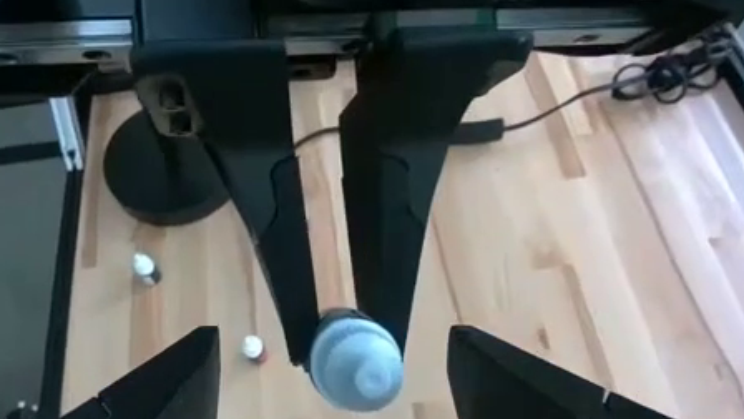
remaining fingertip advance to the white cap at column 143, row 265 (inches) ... 15.1
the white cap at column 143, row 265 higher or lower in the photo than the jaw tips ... higher
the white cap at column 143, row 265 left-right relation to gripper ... left
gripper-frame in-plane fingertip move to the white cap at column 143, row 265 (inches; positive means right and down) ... -6.1, 5.0
